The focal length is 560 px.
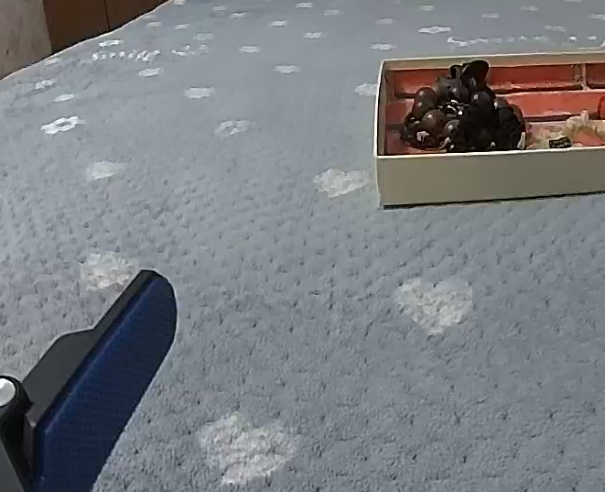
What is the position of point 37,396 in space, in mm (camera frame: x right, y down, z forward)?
(-40, 24, 76)

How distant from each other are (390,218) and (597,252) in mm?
129

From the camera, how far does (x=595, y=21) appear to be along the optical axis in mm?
798

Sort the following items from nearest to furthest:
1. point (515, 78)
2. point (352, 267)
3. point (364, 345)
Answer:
point (364, 345) < point (352, 267) < point (515, 78)

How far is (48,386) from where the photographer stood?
78 mm

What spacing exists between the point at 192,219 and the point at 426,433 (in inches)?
8.75

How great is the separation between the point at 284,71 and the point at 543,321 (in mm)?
523

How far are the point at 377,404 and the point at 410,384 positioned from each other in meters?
0.02

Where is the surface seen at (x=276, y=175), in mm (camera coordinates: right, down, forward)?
(-19, -52, 424)

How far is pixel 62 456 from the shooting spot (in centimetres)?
7.3

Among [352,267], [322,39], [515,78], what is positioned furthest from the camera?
[322,39]

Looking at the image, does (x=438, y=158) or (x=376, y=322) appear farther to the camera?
(x=438, y=158)

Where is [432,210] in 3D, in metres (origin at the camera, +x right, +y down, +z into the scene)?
(0.082, -0.022, 0.352)

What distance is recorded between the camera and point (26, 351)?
0.27 meters

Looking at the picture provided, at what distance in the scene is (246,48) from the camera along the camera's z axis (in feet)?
2.71

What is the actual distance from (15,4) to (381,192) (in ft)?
6.28

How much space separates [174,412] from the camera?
9.19 inches

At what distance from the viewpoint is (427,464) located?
0.646ft

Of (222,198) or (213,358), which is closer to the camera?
(213,358)

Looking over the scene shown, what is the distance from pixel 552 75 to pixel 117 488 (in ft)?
1.73

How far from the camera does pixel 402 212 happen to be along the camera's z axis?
14.14 inches

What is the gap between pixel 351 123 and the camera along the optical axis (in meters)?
0.50

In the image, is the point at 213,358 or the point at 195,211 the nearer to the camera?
the point at 213,358
